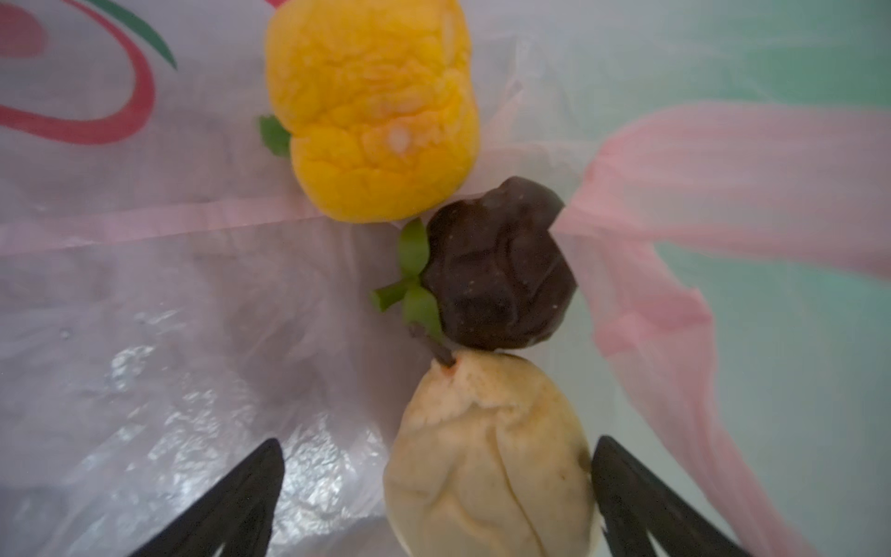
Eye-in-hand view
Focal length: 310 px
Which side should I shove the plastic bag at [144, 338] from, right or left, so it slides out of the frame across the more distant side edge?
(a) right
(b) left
b

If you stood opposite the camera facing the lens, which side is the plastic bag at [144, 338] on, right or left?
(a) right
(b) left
a

